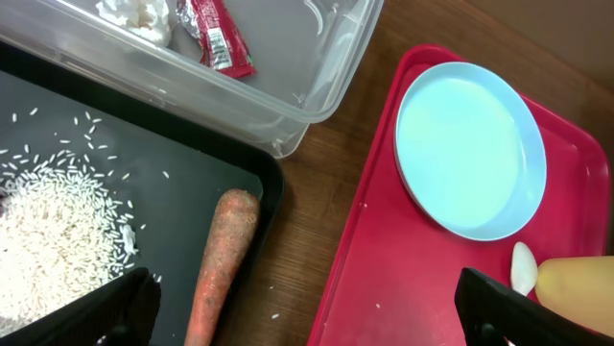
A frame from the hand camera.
The orange carrot is to the right of the end effector, true? Reply YES or NO. -> NO
Shift the hand to face the red wrapper: how much over and up or down? -> 78 mm to the left / 58 mm up
Would the hand remain short of the red wrapper following a 530 mm forward move along its axis? Reply YES or NO. -> NO
Left/right offset of the pale blue plate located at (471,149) with respect to the end effector? -> 181 mm to the right
